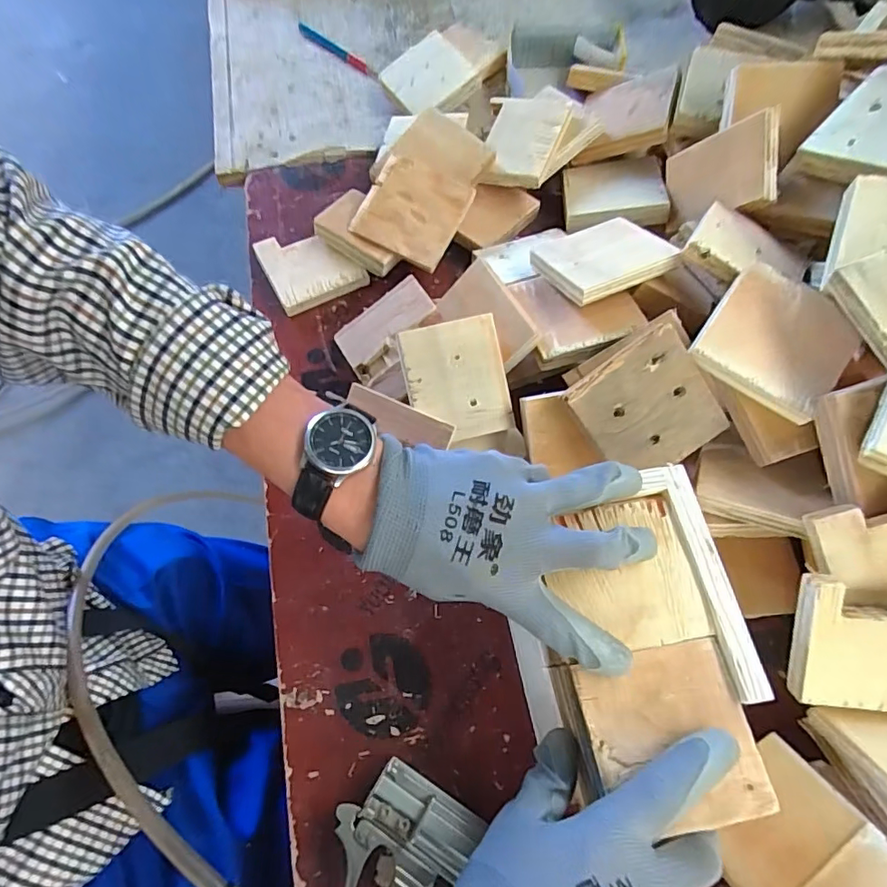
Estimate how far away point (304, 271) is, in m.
0.488
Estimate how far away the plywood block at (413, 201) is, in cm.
48.7
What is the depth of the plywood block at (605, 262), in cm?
43.2
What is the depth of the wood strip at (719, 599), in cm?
30.9
